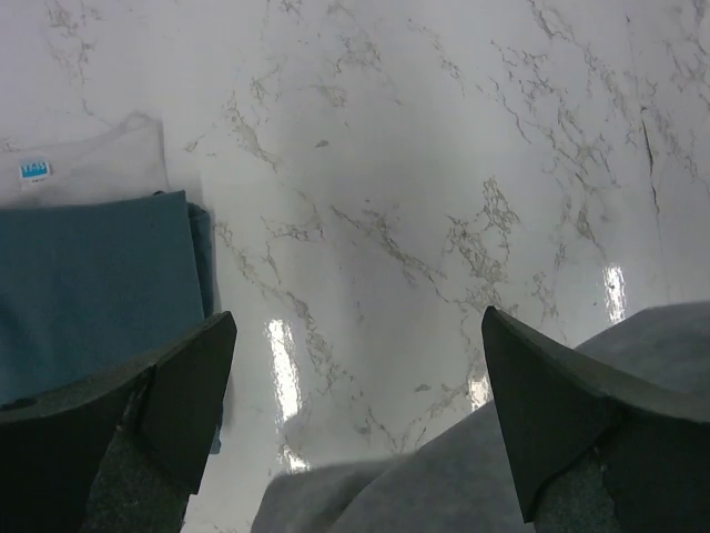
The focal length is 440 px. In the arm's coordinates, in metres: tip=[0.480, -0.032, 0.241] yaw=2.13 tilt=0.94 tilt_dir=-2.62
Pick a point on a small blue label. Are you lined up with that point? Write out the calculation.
Small blue label: pixel (38, 169)
Spot straight below the gripper: (346, 305)
Offset right in the image ≈ -0.253 m
Offset up in the image ≈ 0.114 m
Image right, in the arm's axes = (cos(yaw), sin(yaw)) = (cos(2.13), sin(2.13)) = (-0.531, 0.848)
Image up, in the arm's axes = (-sin(yaw), cos(yaw)) = (-0.848, -0.531)
Move = offset right × image right + offset up × image up = -0.253 × (-0.531, 0.848) + 0.114 × (-0.848, -0.531) = (0.038, -0.275) m
Goal = tip + move = (0.480, -0.032) + (0.038, -0.275) = (0.518, -0.307) m
Length of the move = √(0.038² + (-0.275)²) = 0.278 m
Lined up (within 0.02 m)? 0.278 ≥ 0.02, so no
